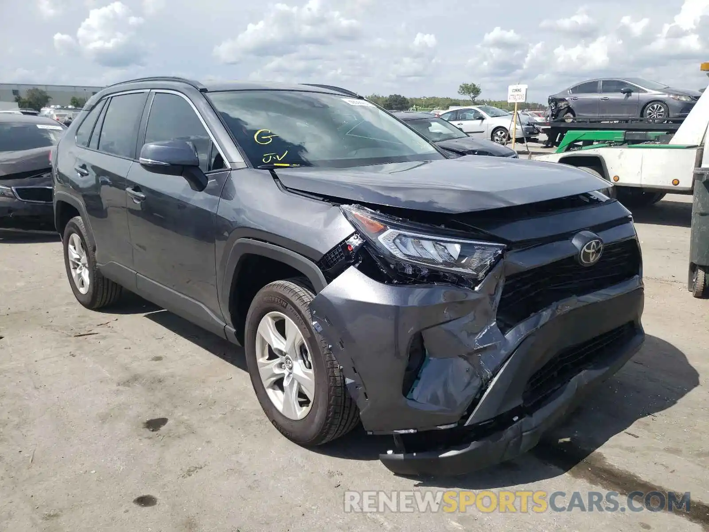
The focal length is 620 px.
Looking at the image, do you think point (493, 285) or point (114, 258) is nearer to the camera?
point (493, 285)

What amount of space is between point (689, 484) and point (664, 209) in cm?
842

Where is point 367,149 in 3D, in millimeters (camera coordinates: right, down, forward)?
(79, -706, 3762)

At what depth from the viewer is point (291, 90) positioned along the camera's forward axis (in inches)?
162

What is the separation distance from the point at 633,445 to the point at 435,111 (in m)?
27.2

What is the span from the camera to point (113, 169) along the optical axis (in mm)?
4410

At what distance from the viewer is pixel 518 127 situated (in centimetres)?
2286

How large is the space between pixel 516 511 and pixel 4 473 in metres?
2.37

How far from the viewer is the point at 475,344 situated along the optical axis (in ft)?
7.90

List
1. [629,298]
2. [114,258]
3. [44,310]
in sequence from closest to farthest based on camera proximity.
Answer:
[629,298], [114,258], [44,310]

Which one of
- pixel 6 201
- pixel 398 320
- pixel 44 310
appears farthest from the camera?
pixel 6 201

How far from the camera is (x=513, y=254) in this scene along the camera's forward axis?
8.26 ft

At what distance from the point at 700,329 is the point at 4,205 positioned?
8.23 meters

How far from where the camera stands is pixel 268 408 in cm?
320

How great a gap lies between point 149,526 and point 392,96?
51027 millimetres

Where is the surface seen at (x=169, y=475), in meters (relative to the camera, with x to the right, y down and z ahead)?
(-0.87, 0.98, 2.91)

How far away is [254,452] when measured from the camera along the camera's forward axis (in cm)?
307

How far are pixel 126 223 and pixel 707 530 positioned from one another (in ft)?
12.2

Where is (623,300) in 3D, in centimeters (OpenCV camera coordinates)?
(131, 17, 300)

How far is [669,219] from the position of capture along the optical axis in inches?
366

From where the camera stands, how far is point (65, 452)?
312cm

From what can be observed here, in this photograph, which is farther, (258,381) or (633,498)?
(258,381)

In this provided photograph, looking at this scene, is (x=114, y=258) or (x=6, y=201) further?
(x=6, y=201)
